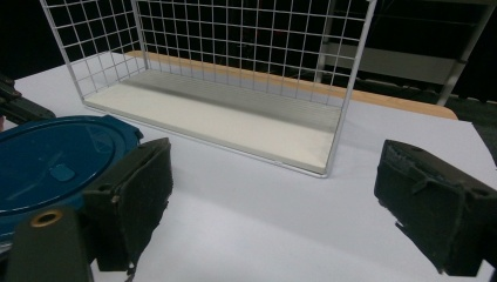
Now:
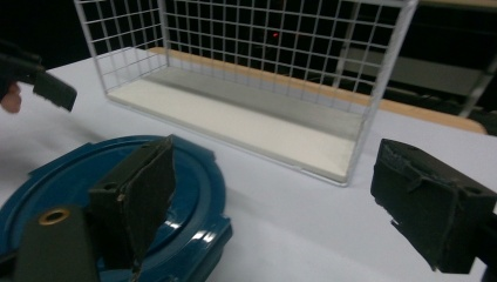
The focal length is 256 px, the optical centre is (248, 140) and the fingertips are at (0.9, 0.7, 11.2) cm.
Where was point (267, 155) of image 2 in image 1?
[248, 152]
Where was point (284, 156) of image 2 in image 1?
[264, 152]
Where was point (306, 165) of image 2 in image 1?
[287, 159]
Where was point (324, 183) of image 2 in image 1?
[304, 176]
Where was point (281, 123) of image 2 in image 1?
[262, 120]
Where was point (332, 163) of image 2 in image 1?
[312, 156]
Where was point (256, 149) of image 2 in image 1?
[236, 147]
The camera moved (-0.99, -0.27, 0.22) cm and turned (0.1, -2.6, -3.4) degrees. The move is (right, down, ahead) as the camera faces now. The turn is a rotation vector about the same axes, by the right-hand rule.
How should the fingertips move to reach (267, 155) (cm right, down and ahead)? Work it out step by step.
Match in image 1: (248, 152)
Lens distortion: small
With the camera's turn undone = (248, 152) rotated by (-0.1, 2.6, 3.4) degrees = (259, 153)
Disparity in x = 259 - 267 = -8 px, too small to triangulate
Estimated depth ~ 32.2 cm
Right of the camera = (x - centre x) * depth / focal length = (267 - 248) * 32.2 / 256 = 2.4 cm
Down from the camera = (y - centre y) * depth / focal length = (155 - 140) * 32.2 / 256 = 1.9 cm
From the fingertips = (right, down, depth) - fingertips = (2.4, 1.9, 32.2) - (0.9, 0.7, 11.2) = (1.5, 1.2, 21.0) cm
Would closing now pinch that exact spot? no
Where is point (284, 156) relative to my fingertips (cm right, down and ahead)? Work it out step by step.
Match in image 1: (264, 152)
Lens distortion: small
With the camera's turn undone = (264, 152) rotated by (-0.1, 2.6, 3.4) degrees = (275, 154)
Disparity in x = 275 - 284 = -9 px, too small to triangulate
Estimated depth ~ 31.2 cm
Right of the camera = (x - centre x) * depth / focal length = (284 - 248) * 31.2 / 256 = 4.4 cm
Down from the camera = (y - centre y) * depth / focal length = (156 - 140) * 31.2 / 256 = 1.9 cm
From the fingertips = (right, down, depth) - fingertips = (4.4, 1.9, 31.2) - (0.9, 0.7, 11.2) = (3.5, 1.2, 20.0) cm
Would closing now pinch that exact spot? no
